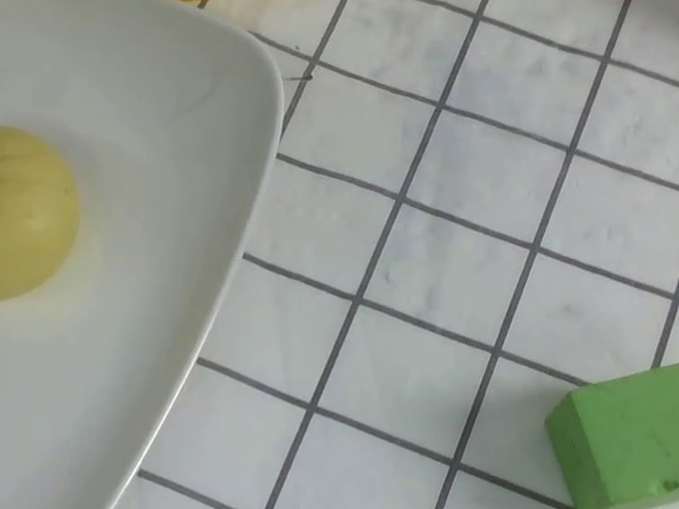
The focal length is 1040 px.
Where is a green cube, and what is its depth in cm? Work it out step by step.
Pixel: (629, 427)
Edge pixels: (613, 381), (657, 505)
Apparent size = sqrt((657 - 613)**2 + (505 - 381)**2) = 132 px
Physical size ~ 3.6 cm
Depth = focal length * physical size / apparent size = 1040 * 3.6 / 132 = 28.4 cm
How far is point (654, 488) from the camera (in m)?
0.284
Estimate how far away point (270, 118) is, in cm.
33.9
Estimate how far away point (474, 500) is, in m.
0.319
